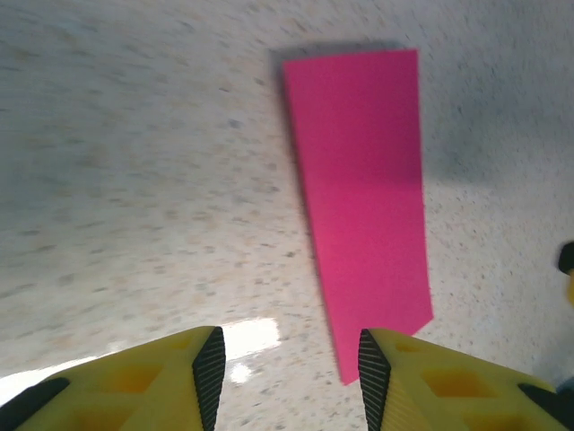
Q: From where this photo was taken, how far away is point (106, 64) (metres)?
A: 0.137
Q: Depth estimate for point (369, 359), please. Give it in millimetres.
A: 82
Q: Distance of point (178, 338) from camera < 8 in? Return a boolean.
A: true
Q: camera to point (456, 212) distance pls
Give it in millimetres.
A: 273
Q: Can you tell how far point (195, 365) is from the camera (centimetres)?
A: 6.9
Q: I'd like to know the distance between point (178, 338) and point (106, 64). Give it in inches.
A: 4.5
